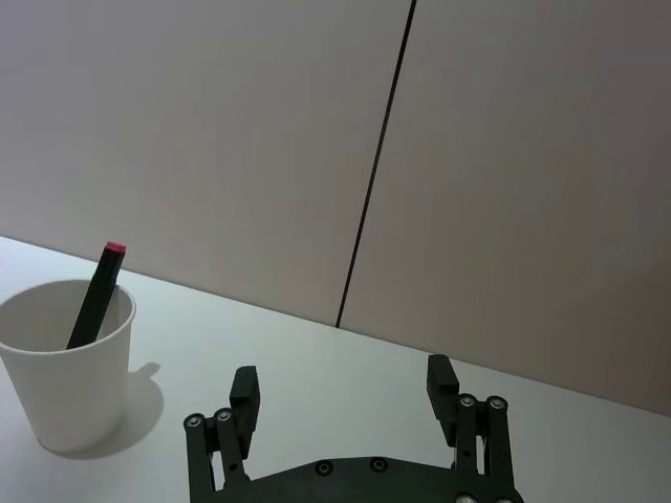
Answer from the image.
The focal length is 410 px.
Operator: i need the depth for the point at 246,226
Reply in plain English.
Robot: Maybe 48 cm.
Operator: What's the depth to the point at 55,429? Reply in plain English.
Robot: The depth is 30 cm.
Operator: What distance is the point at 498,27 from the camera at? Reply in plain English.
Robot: Roughly 34 cm from the viewpoint.
